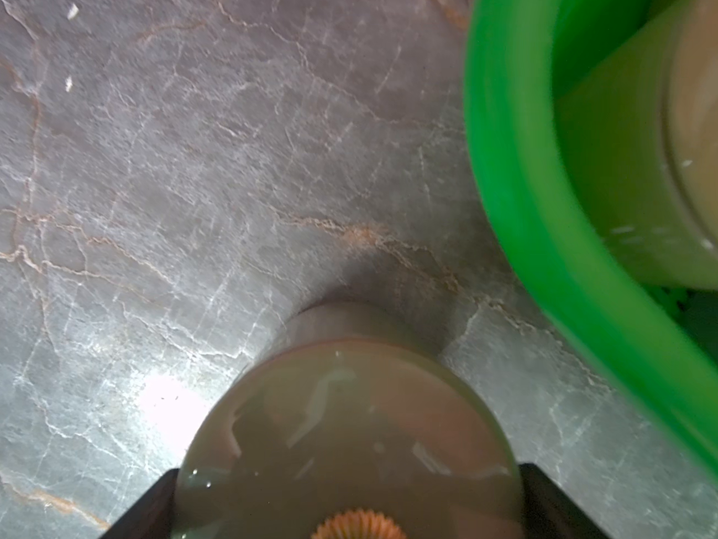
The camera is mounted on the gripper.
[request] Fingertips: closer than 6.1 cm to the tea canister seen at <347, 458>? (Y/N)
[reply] Y
